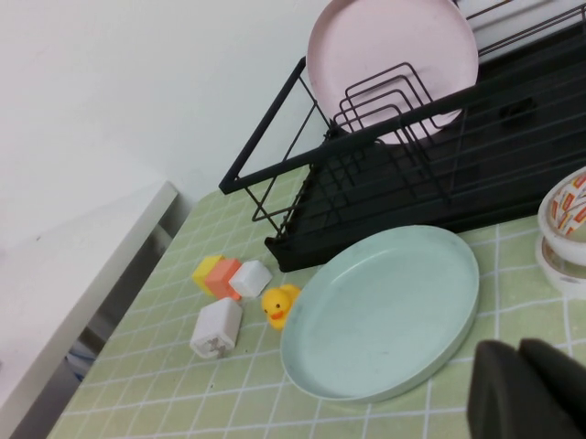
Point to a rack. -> [412, 196]
